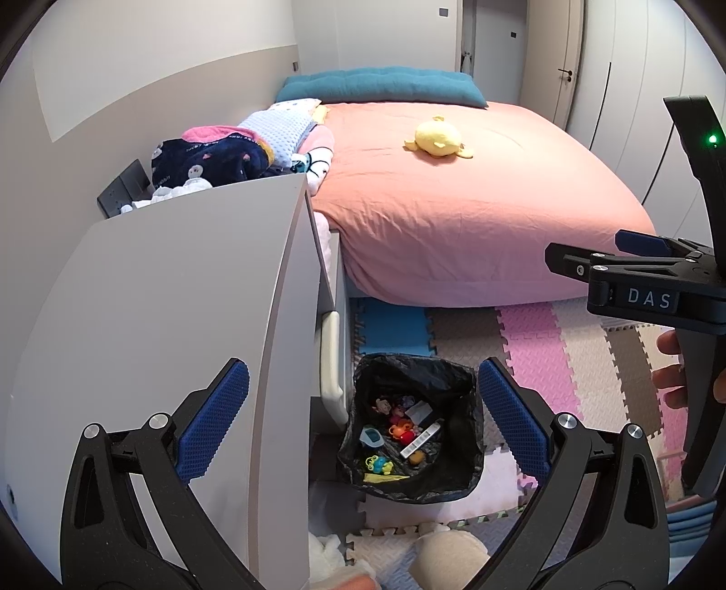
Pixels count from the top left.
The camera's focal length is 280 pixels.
(1) If I'm looking through this camera, how far away is pixel (423,376)? Use a full sentence.
Solution: The distance from the camera to pixel (423,376) is 72.7cm.
(2) Now find how far pixel (588,377) is from the black bag at pixel (447,386). Use a full sentence.
Solution: The Euclidean distance from the black bag at pixel (447,386) to pixel (588,377) measures 70.1cm.
(3) Need depth of the yellow plush at pixel (438,139) from the camera. Use a full sentence.
Solution: The yellow plush at pixel (438,139) sits 90.8cm from the camera.
(4) Which sits in front relative to the camera, the grey cabinet at pixel (181,291) or the pink cover at pixel (454,200)? Use a full sentence.
Solution: In the depth comparison of the grey cabinet at pixel (181,291) and the pink cover at pixel (454,200), the closer one is the grey cabinet.
(5) What's the spatial distance between the pink cover at pixel (454,200) and the yellow plush at pixel (438,139)? Use a full sentence.
Solution: The real-world distance between the pink cover at pixel (454,200) and the yellow plush at pixel (438,139) is approximately 31.5cm.
(6) How far off is the black bag at pixel (447,386) from whoever took this picture? Use a full sentence.
Solution: Relative to the camera, the black bag at pixel (447,386) sits at a depth of 71.6cm.
(7) From this vantage point, how far off is the white strip at pixel (420,438)? Use a full sentence.
Solution: The white strip at pixel (420,438) lies at roughly 76.1cm from the camera.
(8) Which is closer: pixel (234,76), pixel (385,50)? Use a full sentence.
Solution: In the comparison between pixel (234,76) and pixel (385,50), the closer to the camera is pixel (234,76).
